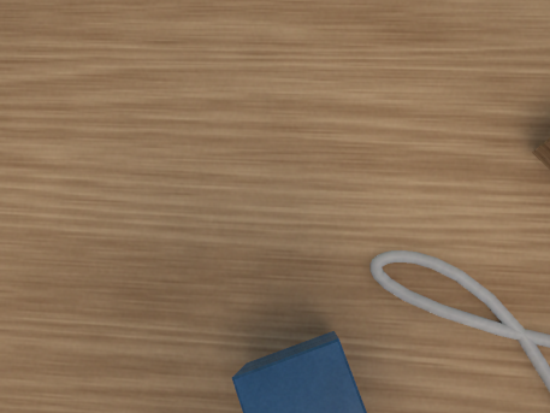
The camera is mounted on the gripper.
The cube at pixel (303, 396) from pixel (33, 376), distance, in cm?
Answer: About 14.6cm apart.
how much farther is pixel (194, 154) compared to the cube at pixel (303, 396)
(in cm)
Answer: Something like 7.1cm.
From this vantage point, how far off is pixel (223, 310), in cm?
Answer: The camera is 24.4cm from pixel (223, 310).
